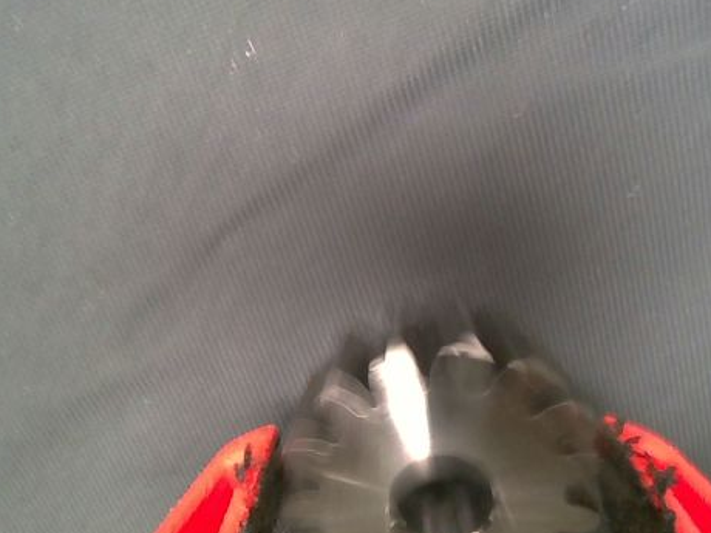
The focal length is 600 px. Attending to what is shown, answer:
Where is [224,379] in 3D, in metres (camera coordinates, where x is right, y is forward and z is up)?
(-0.026, 0.120, -0.023)

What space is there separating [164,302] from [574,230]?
80 mm

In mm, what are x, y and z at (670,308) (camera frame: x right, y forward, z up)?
(62, 114, -8)

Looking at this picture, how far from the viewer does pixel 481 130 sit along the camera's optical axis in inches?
4.16

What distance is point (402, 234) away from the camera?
11.0cm

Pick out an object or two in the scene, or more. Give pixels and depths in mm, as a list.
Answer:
- larger gear (436,504): 85 mm

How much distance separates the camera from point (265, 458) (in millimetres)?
82

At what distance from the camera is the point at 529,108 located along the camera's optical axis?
0.344ft

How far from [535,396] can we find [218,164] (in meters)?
0.07

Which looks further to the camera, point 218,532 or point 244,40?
point 244,40

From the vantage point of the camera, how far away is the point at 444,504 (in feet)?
0.28

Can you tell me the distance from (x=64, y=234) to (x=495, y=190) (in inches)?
3.16

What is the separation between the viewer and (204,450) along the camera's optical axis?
0.408 feet

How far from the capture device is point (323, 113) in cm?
10.6

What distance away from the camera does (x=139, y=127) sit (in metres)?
0.11

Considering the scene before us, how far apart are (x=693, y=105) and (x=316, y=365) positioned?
3.37 inches

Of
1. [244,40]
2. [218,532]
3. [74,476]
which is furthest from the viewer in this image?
[74,476]

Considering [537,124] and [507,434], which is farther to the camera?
[537,124]
